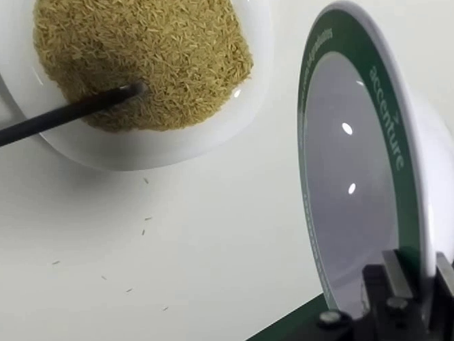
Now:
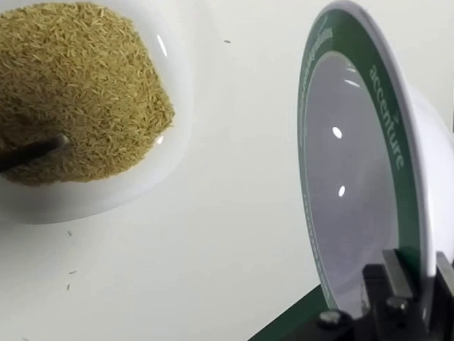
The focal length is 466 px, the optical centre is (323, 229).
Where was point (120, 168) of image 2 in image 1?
[196, 119]
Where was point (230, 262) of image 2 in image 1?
[300, 222]
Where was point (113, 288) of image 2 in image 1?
[185, 237]
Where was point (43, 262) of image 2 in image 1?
[121, 206]
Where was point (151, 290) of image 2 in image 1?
[221, 243]
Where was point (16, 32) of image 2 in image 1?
out of view
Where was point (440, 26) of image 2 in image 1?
out of view
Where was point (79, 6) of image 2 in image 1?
out of view
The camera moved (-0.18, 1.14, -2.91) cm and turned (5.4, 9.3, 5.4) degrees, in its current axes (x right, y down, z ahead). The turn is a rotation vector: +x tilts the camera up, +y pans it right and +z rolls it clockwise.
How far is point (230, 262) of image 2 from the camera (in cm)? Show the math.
Same point in image 1: (300, 222)
Lens distortion: small
With the camera's turn undone = (300, 222) rotated by (-5.4, -9.3, -5.4) degrees = (224, 272)
Disparity in y = 272 − 262 = 10 px
Pixels from centre = 272 − 229 = 43 px
Depth = (focal length × move down − pixels from centre × move ahead) ÷ disparity = (466 × 1.14 − 43 × (-2.91)) ÷ 10 = (531.24 − (-125.13)) ÷ 10 = 656.37 ÷ 10 = 65.6 cm
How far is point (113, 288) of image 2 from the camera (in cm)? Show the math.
Same point in image 1: (185, 237)
Lens distortion: small
With the camera's turn undone = (185, 237) rotated by (-5.4, -9.3, -5.4) degrees = (100, 301)
Disparity in x = 100 − 113 = -13 px
Pixels from centre = 100 − 323 = -223 px
Depth = (focal length × move right − pixels from centre × move ahead) ÷ disparity = (466 × (-0.18) − (-223) × (-2.91)) ÷ (-13) = (-83.88 − 648.93) ÷ (-13) = -732.81 ÷ (-13) = 56.4 cm
